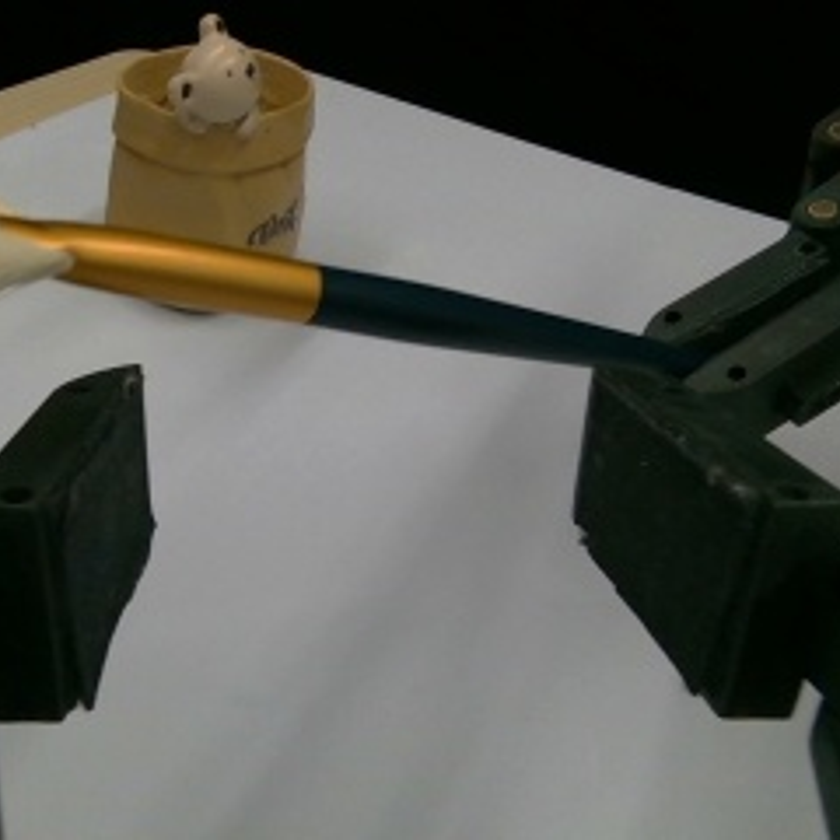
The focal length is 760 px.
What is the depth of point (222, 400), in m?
0.272
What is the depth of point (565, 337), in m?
0.115
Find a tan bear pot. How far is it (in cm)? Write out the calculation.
Pixel: (208, 183)
Endpoints: (118, 134), (303, 156)
Apparent size = √((303 − 118)² + (156 − 134)²) = 186 px
True size ≈ 6.7 cm
Depth = focal length × true size ÷ apparent size = 760 × 6.7 ÷ 186 = 27.4 cm
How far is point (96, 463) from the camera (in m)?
0.083
